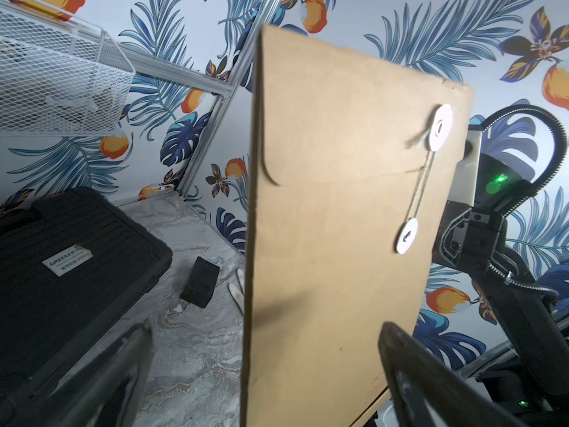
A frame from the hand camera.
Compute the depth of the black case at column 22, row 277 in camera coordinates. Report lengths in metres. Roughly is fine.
~0.35 m
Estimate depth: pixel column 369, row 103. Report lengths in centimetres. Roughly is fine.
~10 cm
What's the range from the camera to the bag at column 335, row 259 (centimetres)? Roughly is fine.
~13 cm
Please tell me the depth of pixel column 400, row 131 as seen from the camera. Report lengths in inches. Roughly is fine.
~5 in
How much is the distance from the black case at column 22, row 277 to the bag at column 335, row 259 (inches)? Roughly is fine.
~19 in
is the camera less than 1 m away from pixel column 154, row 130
Yes
